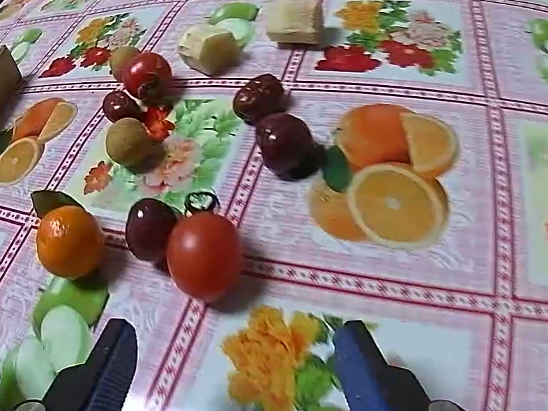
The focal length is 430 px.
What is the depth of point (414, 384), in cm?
8.6
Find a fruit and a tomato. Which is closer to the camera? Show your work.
Fruit: at (69, 235), depth: about 17.9 cm
Tomato: at (146, 75), depth: about 24.9 cm
Compare the depths: 17.9 < 24.9
Closer to the camera: fruit
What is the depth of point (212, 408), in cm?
14.6
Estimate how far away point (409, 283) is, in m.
0.158
